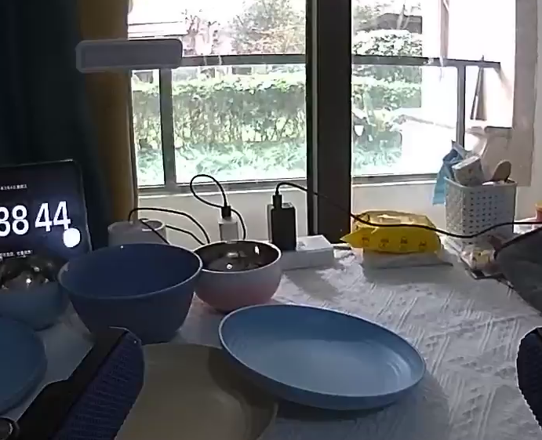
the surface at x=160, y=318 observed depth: 485mm
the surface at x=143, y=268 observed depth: 594mm
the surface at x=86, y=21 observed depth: 642mm
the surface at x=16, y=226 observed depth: 671mm
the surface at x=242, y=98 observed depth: 2254mm
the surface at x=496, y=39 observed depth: 2233mm
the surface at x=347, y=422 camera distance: 386mm
